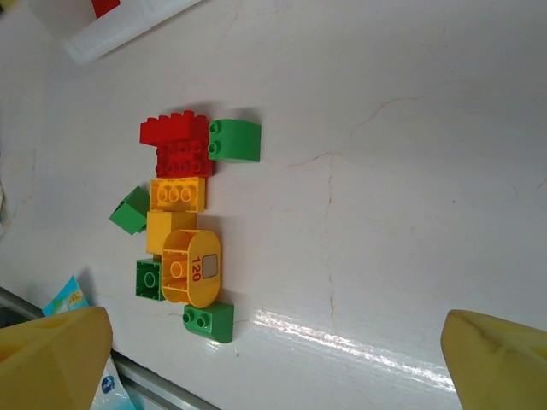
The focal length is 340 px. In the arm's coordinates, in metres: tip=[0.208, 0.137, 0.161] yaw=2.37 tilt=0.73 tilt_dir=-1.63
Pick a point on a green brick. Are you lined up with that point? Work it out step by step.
Green brick: at (149, 268)
Where the gripper would land if lowered vertically: (390, 268)
Error right in the picture ~ -0.192 m
Error up in the picture ~ -0.010 m
Picture right, in the arm's axes = (cos(yaw), sin(yaw)) = (cos(2.37), sin(2.37)) = (-0.717, 0.697)
Picture up, in the arm's axes = (-sin(yaw), cos(yaw)) = (-0.697, -0.717)
Move = error right * picture right + error up * picture up = -0.192 * (-0.717, 0.697) + (-0.010) * (-0.697, -0.717) = (0.145, -0.127) m
Goal = tip + move = (0.208, 0.137) + (0.145, -0.127) = (0.353, 0.010) m
Distance to move = sqrt(0.145**2 + (-0.127)**2) = 0.193 m
Lined up (within 0.02 m)? 0.193 >= 0.02, so no
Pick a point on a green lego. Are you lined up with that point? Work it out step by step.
Green lego: at (234, 138)
Where the gripper would land if lowered vertically: (390, 268)
Error right in the picture ~ -0.110 m
Error up in the picture ~ 0.096 m
Picture right, in the arm's axes = (cos(yaw), sin(yaw)) = (cos(2.37), sin(2.37)) = (-0.717, 0.697)
Picture up, in the arm's axes = (-sin(yaw), cos(yaw)) = (-0.697, -0.717)
Move = error right * picture right + error up * picture up = -0.110 * (-0.717, 0.697) + 0.096 * (-0.697, -0.717) = (0.012, -0.146) m
Goal = tip + move = (0.208, 0.137) + (0.012, -0.146) = (0.220, -0.009) m
Distance to move = sqrt(0.012**2 + (-0.146)**2) = 0.146 m
Lined up (within 0.02 m)? 0.146 >= 0.02, so no
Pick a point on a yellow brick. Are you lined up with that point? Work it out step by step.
Yellow brick: at (162, 224)
Where the gripper would land if lowered vertically: (390, 268)
Error right in the picture ~ -0.184 m
Error up in the picture ~ 0.029 m
Picture right, in the arm's axes = (cos(yaw), sin(yaw)) = (cos(2.37), sin(2.37)) = (-0.717, 0.697)
Picture up, in the arm's axes = (-sin(yaw), cos(yaw)) = (-0.697, -0.717)
Move = error right * picture right + error up * picture up = -0.184 * (-0.717, 0.697) + 0.029 * (-0.697, -0.717) = (0.112, -0.149) m
Goal = tip + move = (0.208, 0.137) + (0.112, -0.149) = (0.320, -0.012) m
Distance to move = sqrt(0.112**2 + (-0.149)**2) = 0.186 m
Lined up (within 0.02 m)? 0.186 >= 0.02, so no
